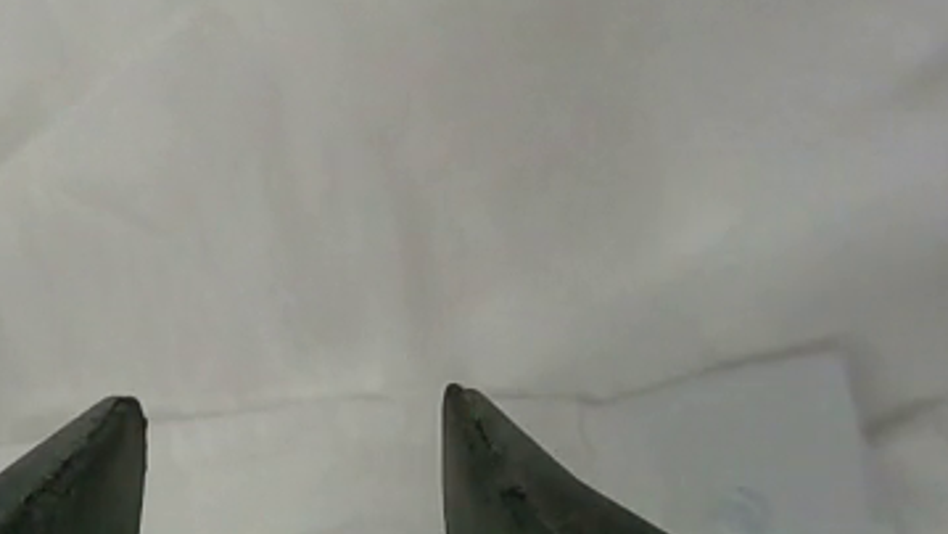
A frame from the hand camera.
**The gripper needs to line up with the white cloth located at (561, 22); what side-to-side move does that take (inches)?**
right by 2.4 inches

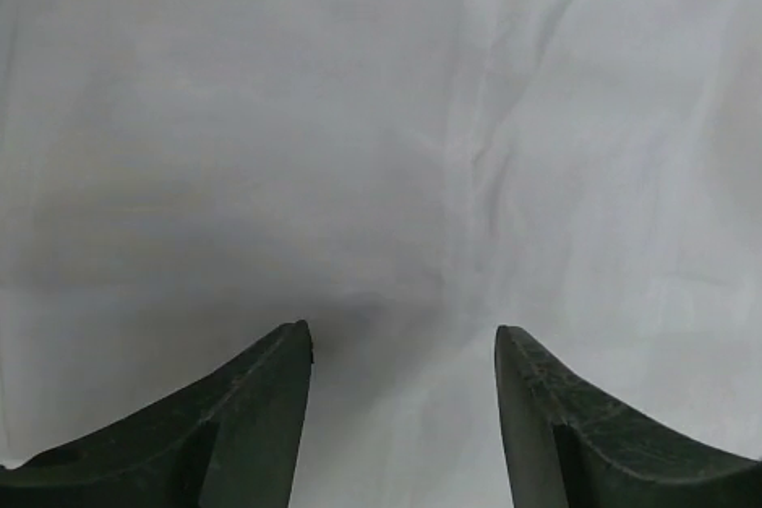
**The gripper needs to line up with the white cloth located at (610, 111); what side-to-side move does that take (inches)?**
right by 2.1 inches

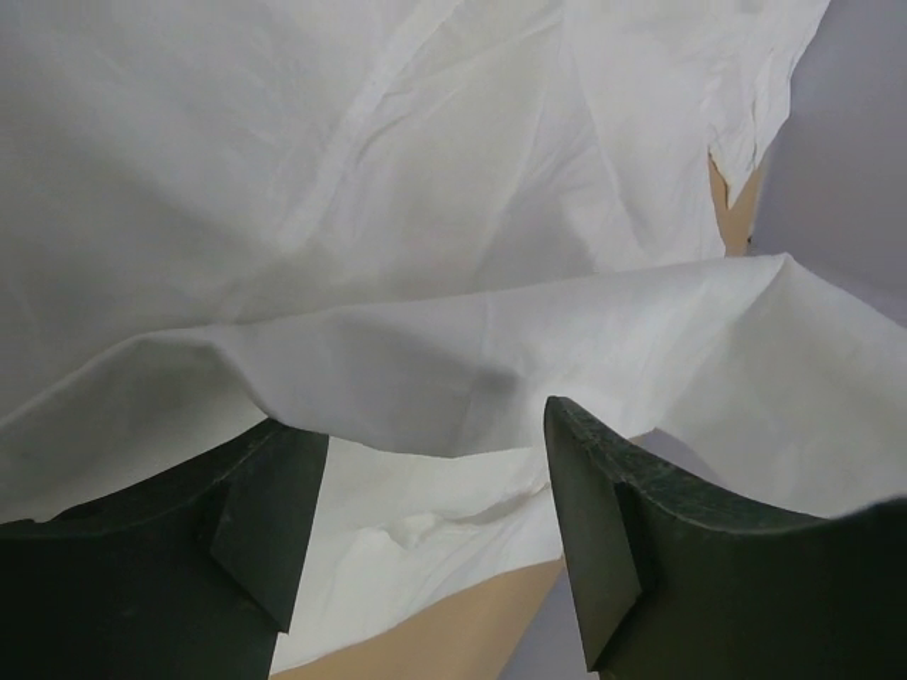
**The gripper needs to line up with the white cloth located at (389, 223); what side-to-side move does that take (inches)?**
left by 0.6 inches

